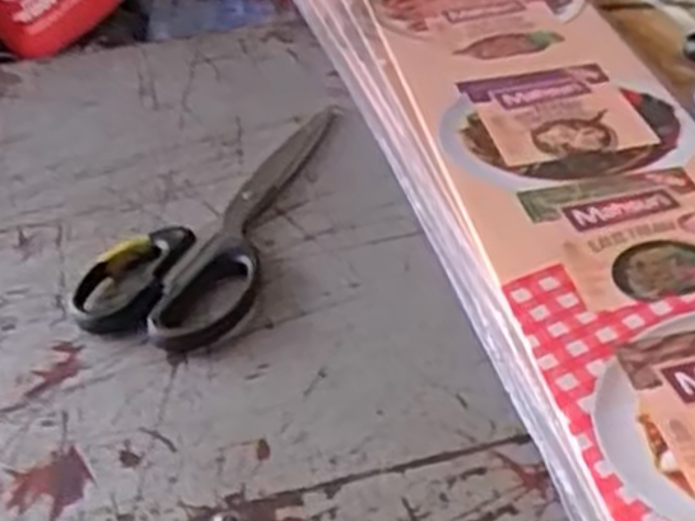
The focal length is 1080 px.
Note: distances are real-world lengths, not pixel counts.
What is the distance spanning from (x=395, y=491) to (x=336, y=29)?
35.0 cm

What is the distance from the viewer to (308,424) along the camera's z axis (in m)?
0.40

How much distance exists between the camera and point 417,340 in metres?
0.44

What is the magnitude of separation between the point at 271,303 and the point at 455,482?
0.12 m

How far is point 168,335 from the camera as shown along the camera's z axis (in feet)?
1.44

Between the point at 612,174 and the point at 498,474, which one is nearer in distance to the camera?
the point at 498,474

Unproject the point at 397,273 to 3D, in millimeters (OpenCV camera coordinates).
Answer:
(22, 6, 476)

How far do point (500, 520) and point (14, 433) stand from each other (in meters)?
0.18

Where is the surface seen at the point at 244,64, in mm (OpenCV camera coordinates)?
(-61, -118, 656)

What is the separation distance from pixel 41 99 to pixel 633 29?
1.133 ft

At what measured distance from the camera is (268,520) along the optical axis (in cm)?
37.0

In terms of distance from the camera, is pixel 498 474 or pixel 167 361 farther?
pixel 167 361

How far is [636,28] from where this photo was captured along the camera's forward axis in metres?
0.63

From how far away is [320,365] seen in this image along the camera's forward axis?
0.43 metres

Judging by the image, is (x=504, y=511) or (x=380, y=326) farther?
(x=380, y=326)

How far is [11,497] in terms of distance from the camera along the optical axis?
0.39 m

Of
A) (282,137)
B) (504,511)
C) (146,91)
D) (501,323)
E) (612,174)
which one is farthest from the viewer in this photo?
(146,91)

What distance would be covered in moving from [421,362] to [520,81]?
0.659 feet

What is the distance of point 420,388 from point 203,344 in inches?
3.58

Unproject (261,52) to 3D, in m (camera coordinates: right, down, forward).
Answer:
(-0.053, -0.129, 0.675)

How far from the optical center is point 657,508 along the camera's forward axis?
328mm

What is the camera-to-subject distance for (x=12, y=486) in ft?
1.29

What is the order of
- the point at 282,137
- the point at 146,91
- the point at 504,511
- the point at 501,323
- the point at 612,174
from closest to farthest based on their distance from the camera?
1. the point at 504,511
2. the point at 501,323
3. the point at 612,174
4. the point at 282,137
5. the point at 146,91
